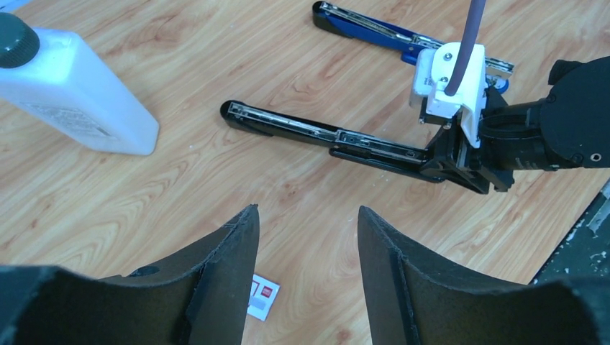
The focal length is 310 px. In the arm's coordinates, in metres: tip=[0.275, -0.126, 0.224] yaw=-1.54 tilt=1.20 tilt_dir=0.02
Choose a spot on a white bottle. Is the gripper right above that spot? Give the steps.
White bottle: at (60, 84)
Spot straight below the gripper: (302, 247)
Error right in the picture ≈ -0.180 m
Error up in the picture ≈ 0.101 m
Picture right, in the arm's axes = (cos(yaw), sin(yaw)) = (cos(-1.54), sin(-1.54)) = (0.031, -1.000)
Picture up, in the arm's axes = (-sin(yaw), cos(yaw)) = (1.000, 0.031)
Move = error right × picture right + error up × picture up = -0.180 × (0.031, -1.000) + 0.101 × (1.000, 0.031) = (0.095, 0.183) m
Goal = tip + move = (0.275, -0.126) + (0.095, 0.183) = (0.370, 0.057) m
Distance to move = √(0.095² + 0.183²) = 0.206 m
Lined up (within 0.02 m)? 0.206 ≥ 0.02, so no
